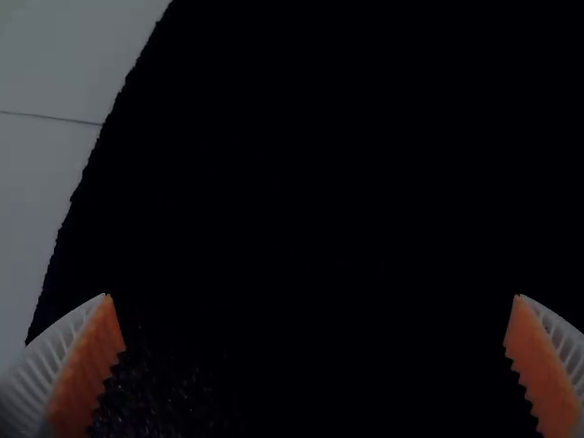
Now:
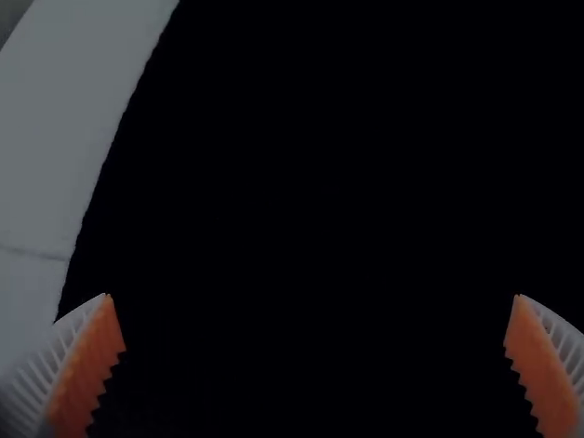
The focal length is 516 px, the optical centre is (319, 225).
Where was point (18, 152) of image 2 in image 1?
[61, 8]
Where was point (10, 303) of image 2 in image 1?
[23, 169]
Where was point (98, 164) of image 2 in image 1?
[158, 16]
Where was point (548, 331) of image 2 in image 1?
on the gripper
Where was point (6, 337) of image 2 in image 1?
[12, 210]
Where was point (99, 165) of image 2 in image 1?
[159, 17]
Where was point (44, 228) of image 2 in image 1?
[81, 82]
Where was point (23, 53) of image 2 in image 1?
out of view
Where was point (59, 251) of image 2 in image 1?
[97, 107]
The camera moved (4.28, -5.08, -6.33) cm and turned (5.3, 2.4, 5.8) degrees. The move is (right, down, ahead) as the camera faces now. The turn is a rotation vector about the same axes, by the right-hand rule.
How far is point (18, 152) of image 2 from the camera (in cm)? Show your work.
Match in image 1: (61, 8)
Lens distortion: too large to triangulate
Depth by eye: about 37.4 cm
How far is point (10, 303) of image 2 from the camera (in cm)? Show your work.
Match in image 1: (23, 169)
Lens distortion: too large to triangulate
Depth by eye: about 32.0 cm
